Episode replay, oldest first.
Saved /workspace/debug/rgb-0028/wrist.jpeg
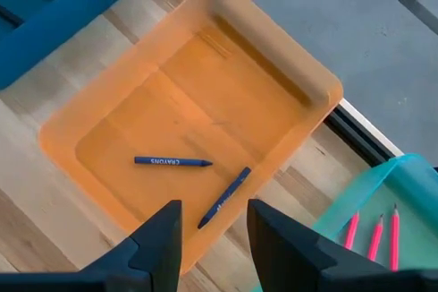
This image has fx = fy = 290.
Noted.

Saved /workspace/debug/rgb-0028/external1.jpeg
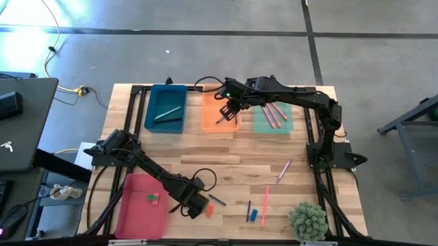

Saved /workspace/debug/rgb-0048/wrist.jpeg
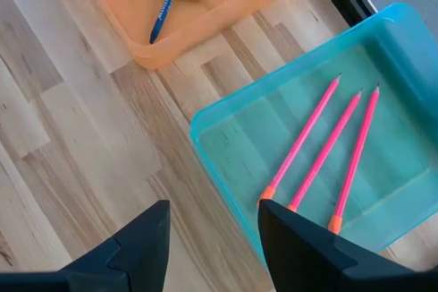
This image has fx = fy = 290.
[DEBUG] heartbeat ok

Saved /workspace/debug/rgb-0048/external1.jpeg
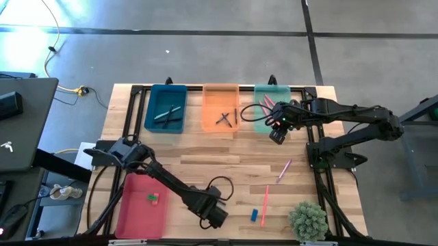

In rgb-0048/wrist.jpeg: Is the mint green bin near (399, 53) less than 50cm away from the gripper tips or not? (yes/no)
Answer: yes
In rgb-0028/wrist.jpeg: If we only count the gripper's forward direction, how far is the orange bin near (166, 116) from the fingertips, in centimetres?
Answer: 24.4
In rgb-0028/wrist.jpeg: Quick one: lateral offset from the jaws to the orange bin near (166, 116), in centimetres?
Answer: left 4.0
